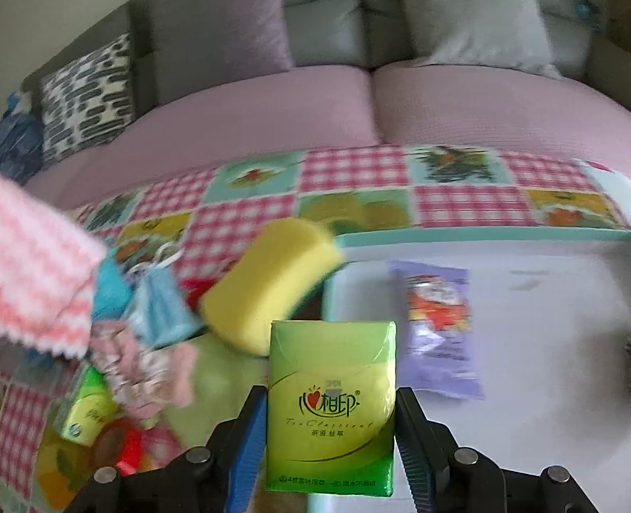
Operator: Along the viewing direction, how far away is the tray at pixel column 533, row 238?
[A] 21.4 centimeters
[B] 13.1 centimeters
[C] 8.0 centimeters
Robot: [A] 21.4 centimeters
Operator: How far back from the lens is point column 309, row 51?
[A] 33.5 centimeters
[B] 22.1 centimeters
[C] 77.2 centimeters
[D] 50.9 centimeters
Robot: [C] 77.2 centimeters
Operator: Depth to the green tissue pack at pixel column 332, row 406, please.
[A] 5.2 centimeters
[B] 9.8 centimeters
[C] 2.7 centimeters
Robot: [B] 9.8 centimeters
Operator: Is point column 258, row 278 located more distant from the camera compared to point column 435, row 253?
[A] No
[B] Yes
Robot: [A] No
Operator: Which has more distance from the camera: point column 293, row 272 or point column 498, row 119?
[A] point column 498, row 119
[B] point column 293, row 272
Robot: [A] point column 498, row 119
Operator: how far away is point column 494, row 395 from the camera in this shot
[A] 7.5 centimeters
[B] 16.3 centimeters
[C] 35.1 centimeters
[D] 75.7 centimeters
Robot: [B] 16.3 centimeters
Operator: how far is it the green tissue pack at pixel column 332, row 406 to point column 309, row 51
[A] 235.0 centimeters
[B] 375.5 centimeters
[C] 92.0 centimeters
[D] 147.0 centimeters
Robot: [C] 92.0 centimeters
